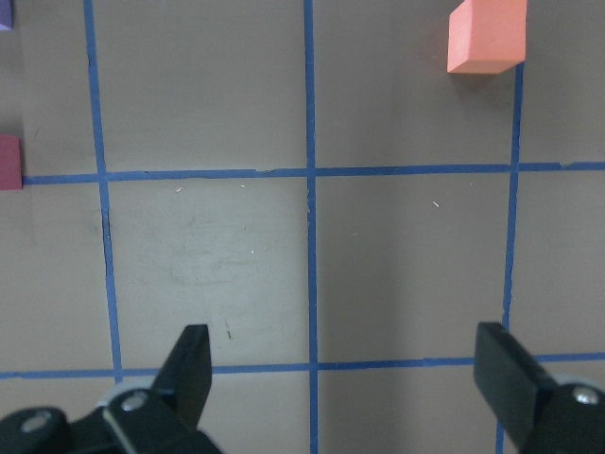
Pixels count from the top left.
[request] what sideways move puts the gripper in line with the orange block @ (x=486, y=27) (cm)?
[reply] To line the gripper up with the orange block @ (x=486, y=27), it needs to move 15.7 cm right.
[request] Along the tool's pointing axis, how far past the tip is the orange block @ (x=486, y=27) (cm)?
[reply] Projected onto the approach axis, the distance from the fingertips to the orange block @ (x=486, y=27) comes to 32.6 cm.
